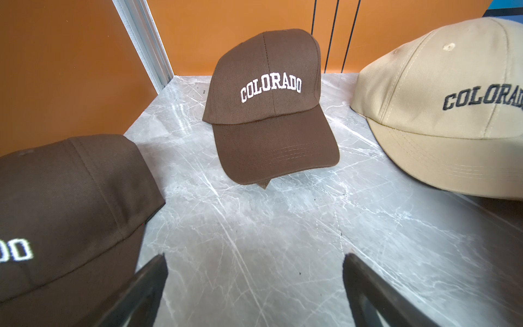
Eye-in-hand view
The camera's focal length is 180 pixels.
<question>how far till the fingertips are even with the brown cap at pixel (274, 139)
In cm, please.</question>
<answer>13.6 cm</answer>
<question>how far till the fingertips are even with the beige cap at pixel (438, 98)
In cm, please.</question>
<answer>14.7 cm</answer>
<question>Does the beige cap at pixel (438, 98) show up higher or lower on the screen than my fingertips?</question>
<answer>higher</answer>
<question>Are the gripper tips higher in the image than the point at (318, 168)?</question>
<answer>no</answer>
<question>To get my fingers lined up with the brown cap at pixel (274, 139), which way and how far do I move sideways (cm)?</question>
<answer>right: 2.2 cm</answer>
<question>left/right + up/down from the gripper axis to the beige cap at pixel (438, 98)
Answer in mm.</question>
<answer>right: 202 mm; up: 54 mm</answer>
